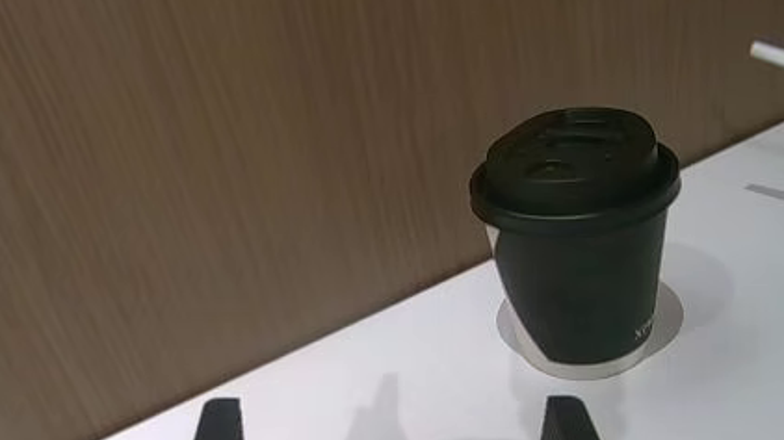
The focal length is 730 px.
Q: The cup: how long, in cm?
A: 11.7 cm
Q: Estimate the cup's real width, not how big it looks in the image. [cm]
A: 7.8 cm
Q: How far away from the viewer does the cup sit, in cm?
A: 29.4 cm
